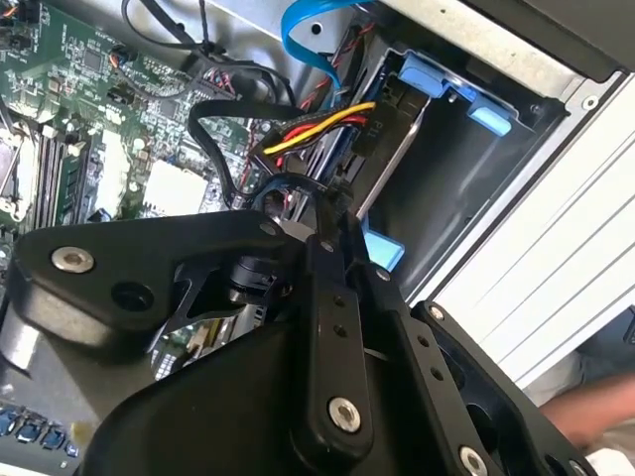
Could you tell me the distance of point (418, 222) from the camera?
23.0 cm

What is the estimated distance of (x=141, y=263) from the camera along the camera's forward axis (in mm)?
79

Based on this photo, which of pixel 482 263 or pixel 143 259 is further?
pixel 482 263

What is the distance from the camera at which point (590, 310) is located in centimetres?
40.2

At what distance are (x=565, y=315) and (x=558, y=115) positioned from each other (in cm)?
33.9

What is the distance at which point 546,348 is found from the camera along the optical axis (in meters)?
0.434

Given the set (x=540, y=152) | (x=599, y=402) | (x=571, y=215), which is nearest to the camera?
(x=540, y=152)

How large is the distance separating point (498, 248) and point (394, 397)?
328 millimetres

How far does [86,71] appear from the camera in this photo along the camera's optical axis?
0.939ft

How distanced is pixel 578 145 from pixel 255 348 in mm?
339

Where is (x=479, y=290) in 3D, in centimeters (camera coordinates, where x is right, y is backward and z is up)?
(16.5, -39.6, -5.3)

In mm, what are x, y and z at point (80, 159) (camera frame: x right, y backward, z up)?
(-190, -313, 63)

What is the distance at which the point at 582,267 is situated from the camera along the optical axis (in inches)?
14.74

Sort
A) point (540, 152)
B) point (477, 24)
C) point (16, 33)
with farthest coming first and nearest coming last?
point (16, 33), point (540, 152), point (477, 24)

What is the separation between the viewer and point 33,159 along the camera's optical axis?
323 mm

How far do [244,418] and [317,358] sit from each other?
0.055 feet

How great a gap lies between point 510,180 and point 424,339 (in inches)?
3.93

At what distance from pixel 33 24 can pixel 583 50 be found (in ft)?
1.089

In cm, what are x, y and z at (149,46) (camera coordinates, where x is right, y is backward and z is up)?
(-12.1, -28.1, 13.8)

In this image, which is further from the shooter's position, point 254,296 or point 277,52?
point 277,52

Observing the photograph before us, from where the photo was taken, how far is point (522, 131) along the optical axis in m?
0.159

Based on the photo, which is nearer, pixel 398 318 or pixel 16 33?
pixel 398 318

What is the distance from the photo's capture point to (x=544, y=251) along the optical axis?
1.205 ft
